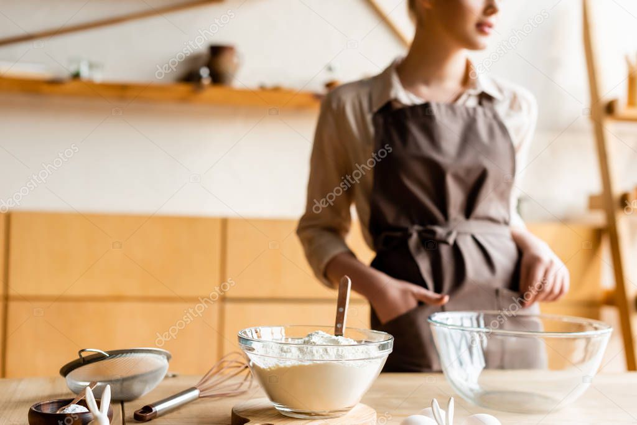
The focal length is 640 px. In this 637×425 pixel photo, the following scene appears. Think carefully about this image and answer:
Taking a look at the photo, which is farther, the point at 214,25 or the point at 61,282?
the point at 214,25

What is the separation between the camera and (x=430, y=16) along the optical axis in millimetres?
1283

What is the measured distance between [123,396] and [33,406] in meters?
0.14

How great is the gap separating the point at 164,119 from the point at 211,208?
41 cm

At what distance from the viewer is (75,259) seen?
2234 millimetres

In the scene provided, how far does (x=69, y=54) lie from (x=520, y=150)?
1.88 metres

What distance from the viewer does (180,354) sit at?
227cm

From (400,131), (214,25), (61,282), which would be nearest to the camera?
(400,131)

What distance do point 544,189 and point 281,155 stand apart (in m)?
1.13

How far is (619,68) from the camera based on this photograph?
2824 millimetres

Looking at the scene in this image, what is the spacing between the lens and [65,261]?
223 cm

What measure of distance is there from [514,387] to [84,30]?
227 centimetres

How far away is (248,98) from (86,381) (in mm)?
1834

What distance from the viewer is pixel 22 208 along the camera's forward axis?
96.1 inches

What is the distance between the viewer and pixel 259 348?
2.28 feet

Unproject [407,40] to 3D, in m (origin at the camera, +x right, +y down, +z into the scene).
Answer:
(0.37, -0.72, 2.69)

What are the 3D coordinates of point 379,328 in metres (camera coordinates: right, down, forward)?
(0.12, 0.23, 1.25)

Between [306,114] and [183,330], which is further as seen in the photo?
[306,114]

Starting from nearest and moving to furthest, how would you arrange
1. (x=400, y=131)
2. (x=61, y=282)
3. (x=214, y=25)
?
(x=400, y=131) → (x=61, y=282) → (x=214, y=25)

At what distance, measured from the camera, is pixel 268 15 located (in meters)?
2.64

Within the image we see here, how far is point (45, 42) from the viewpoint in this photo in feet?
8.16

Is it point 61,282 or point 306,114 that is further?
point 306,114

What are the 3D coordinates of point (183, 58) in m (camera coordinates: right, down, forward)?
(-0.54, -0.62, 2.56)
